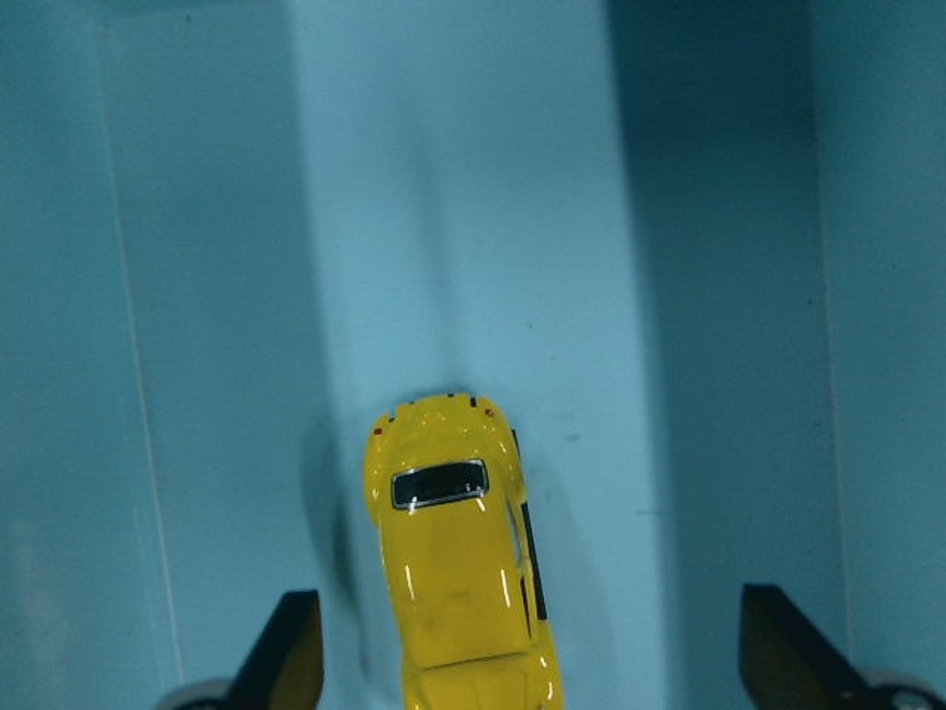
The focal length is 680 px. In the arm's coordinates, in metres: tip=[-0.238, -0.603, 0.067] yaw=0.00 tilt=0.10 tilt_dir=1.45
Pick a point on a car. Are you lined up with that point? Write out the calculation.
Car: at (445, 484)
Where the gripper would land: (520, 570)
Offset right in the image ≈ -0.020 m
Offset up in the image ≈ 0.024 m
Image right, in the arm's axes = (cos(yaw), sin(yaw)) = (cos(0.00), sin(0.00)) = (1.000, 0.000)
Image up, in the arm's axes = (-sin(yaw), cos(yaw)) = (0.000, 1.000)
Move = offset right · image right + offset up · image up = -0.020 · (1.000, 0.000) + 0.024 · (0.000, 1.000) = (-0.020, 0.024) m
Target = tip + move = (-0.238, -0.603) + (-0.020, 0.024) = (-0.258, -0.579) m
Distance to move = √((-0.020)² + 0.024²) = 0.031 m
Lined up (within 0.02 m)? 0.031 ≥ 0.02, so no
